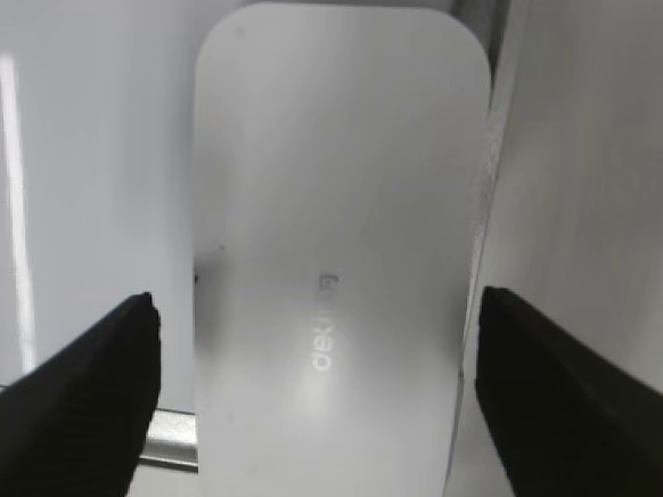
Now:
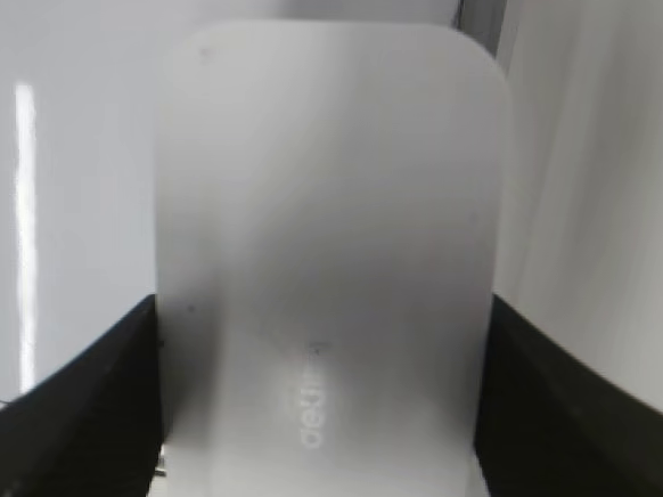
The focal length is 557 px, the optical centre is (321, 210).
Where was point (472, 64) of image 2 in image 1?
moved
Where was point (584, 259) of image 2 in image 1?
[638, 177]
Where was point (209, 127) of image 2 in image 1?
out of view
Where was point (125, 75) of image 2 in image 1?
out of view
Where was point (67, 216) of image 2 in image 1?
out of view
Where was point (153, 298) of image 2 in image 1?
on the gripper
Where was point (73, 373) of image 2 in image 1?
on the gripper
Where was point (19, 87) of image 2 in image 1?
out of view
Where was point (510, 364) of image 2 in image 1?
on the gripper
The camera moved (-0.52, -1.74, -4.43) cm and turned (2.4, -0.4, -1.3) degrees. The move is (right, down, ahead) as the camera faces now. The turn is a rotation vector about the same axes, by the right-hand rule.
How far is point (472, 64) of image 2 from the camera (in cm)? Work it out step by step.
Match in image 1: it moved, so can't triangulate
Estimated depth ≈ 9.0 cm
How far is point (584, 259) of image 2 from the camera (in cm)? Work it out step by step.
Match in image 1: (638, 177)
Lens distortion: small
Corrected for the turn = (638, 177) rotated by (-2.4, 0.4, 1.3) degrees = (643, 208)
Disparity in x = 643 − 584 = 59 px
Pixels from centre = 643 − 321 = 322 px
Depth = (focal length × move right − pixels from centre × move ahead) / disparity = (557 × (-0.52) − 322 × (-4.43)) / 59 = (-289.64 − (-1426.46)) / 59 = 1136.82 / 59 = 19.3 cm
